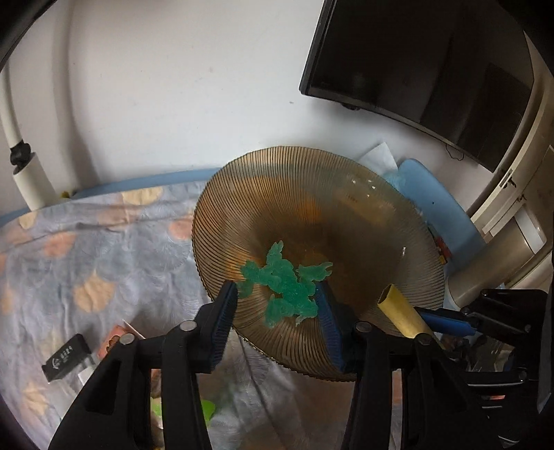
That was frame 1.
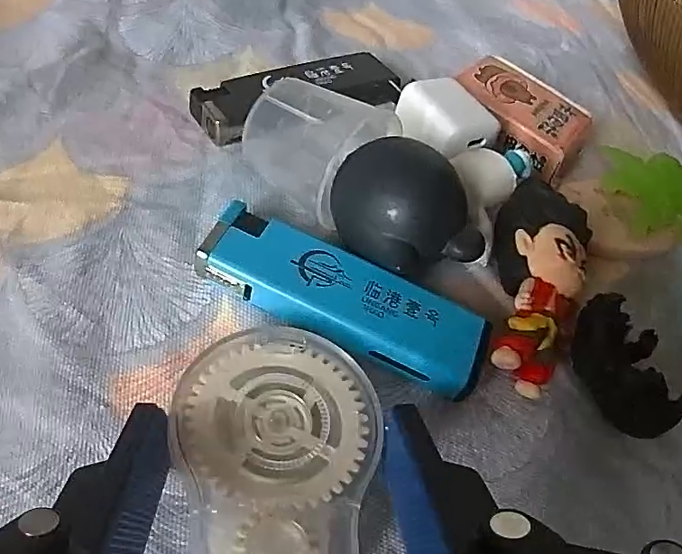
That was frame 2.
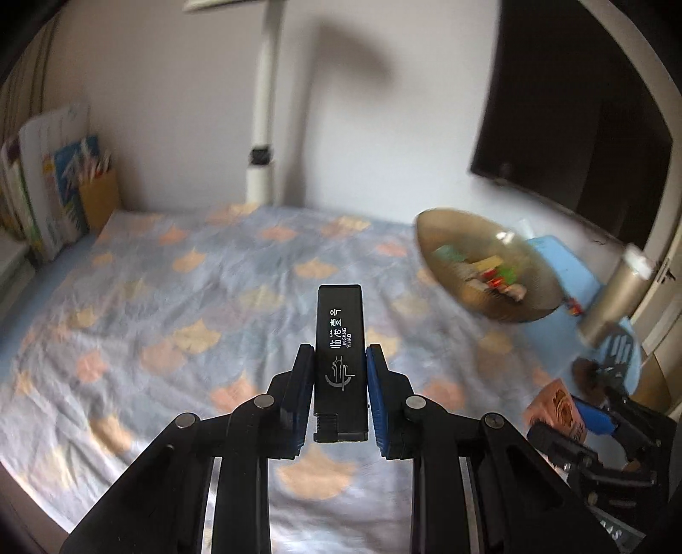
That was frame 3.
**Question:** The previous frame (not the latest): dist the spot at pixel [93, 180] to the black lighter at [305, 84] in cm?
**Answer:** 7.4 centimeters

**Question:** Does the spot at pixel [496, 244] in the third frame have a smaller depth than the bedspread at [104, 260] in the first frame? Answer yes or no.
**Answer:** no

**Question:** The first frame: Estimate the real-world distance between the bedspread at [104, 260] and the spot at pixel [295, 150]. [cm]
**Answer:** 27.0 centimeters

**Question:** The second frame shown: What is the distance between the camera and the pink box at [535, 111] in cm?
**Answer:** 20.6 centimeters

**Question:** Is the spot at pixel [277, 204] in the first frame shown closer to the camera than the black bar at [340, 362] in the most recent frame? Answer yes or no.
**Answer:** no

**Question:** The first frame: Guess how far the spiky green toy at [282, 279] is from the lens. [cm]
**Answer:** 12.0 centimeters

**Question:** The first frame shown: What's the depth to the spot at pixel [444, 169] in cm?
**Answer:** 51.7 centimeters

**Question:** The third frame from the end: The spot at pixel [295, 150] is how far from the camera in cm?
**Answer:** 25.9 centimeters

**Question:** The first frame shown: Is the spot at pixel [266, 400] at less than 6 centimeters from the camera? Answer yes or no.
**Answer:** no

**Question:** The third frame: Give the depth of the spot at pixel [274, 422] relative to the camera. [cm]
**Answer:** 7.2 centimeters

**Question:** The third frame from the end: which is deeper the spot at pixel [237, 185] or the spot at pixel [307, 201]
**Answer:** the spot at pixel [307, 201]

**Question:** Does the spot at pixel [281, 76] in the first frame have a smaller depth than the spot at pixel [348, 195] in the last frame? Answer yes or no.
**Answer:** yes

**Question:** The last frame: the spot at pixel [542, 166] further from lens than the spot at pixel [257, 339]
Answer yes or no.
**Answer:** yes

